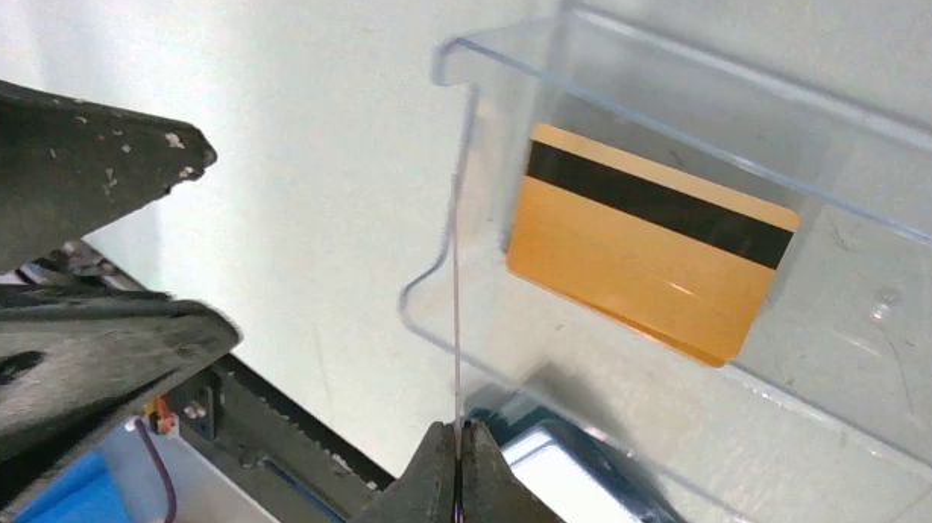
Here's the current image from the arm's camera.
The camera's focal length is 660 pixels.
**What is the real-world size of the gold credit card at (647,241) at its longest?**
Somewhere around 8.5 cm.

